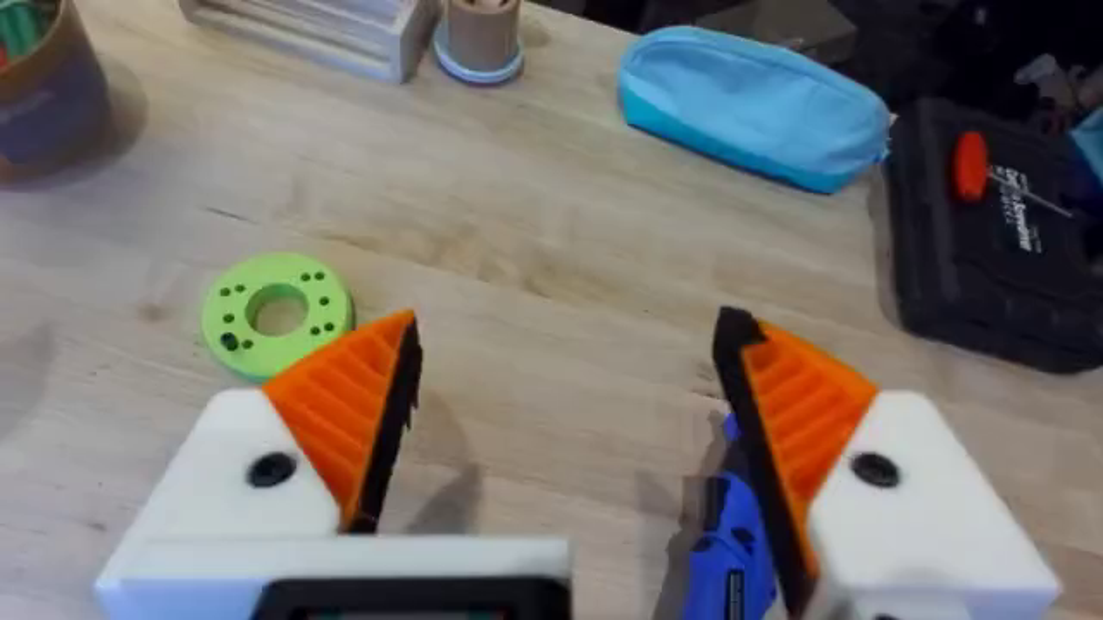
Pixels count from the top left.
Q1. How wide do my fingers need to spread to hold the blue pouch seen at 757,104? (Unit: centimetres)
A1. Best guess: 10.4 centimetres.

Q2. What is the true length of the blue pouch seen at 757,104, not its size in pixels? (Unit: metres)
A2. Best guess, 0.241 metres.

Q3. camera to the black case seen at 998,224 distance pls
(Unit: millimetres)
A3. I'd say 516 millimetres.

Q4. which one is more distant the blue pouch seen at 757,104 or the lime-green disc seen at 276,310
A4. the blue pouch

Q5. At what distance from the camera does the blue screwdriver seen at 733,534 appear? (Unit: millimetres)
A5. Approximately 387 millimetres.

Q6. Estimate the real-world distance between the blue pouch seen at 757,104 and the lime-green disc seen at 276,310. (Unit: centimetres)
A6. approx 40.6 centimetres

